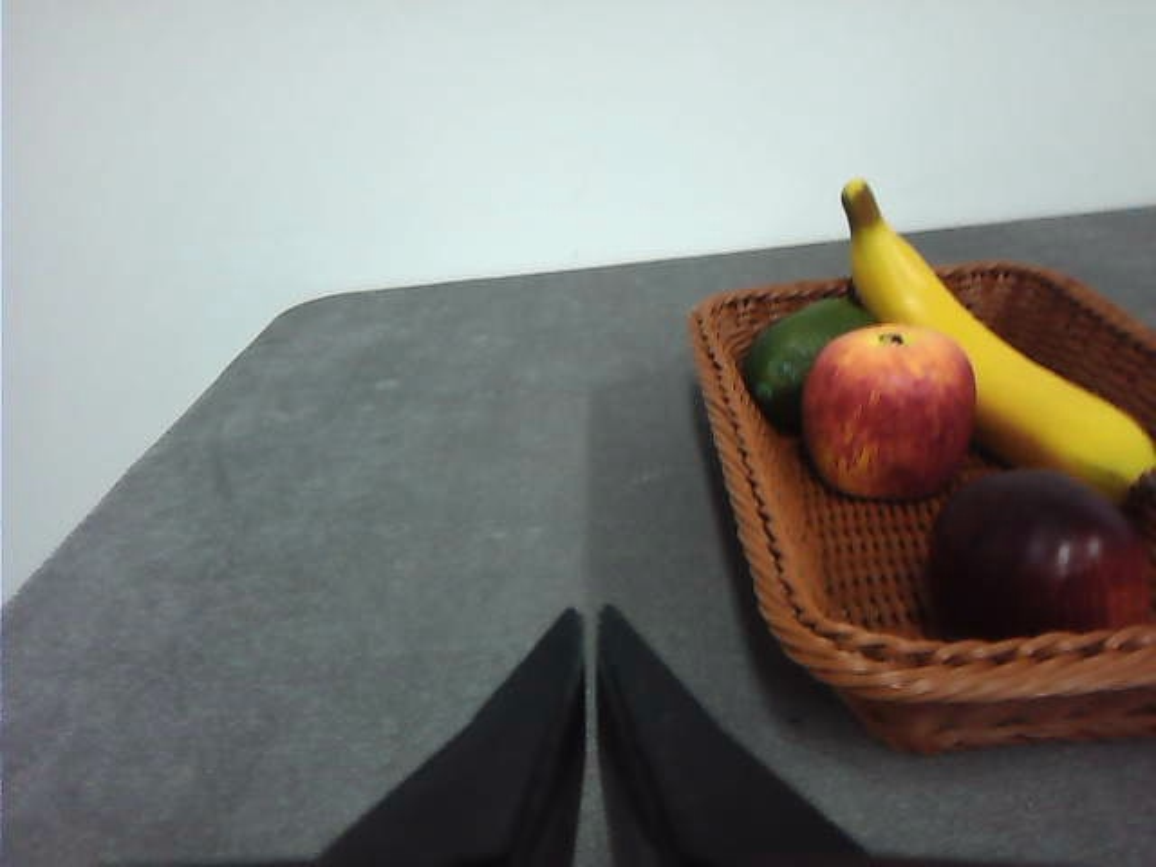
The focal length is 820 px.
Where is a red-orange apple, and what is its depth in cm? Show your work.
Pixel: (889, 389)
Edge pixels: (888, 324), (888, 497)
Size in pixels = 497 − 324 = 173 px
Physical size ≈ 7.3 cm
Depth = focal length × physical size ÷ size in pixels = 820 × 7.3 ÷ 173 = 34.6 cm
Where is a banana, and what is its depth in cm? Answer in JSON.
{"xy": [1037, 419], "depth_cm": 33.7}
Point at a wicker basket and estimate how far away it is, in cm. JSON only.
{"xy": [837, 560], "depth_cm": 32.5}
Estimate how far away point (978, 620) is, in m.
0.251
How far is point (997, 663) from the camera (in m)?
0.208
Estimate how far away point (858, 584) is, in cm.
31.3
